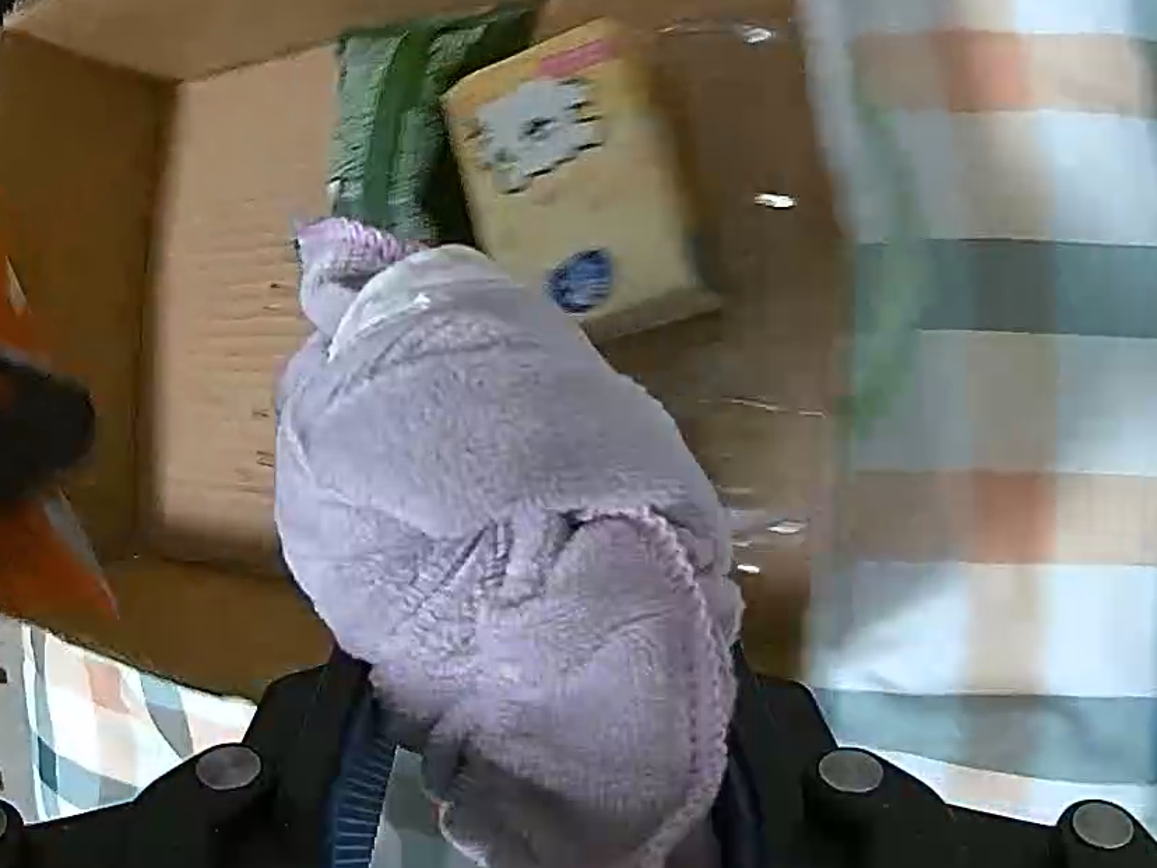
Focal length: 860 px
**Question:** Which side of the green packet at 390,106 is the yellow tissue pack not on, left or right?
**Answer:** left

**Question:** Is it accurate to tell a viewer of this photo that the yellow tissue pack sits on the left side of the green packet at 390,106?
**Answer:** no

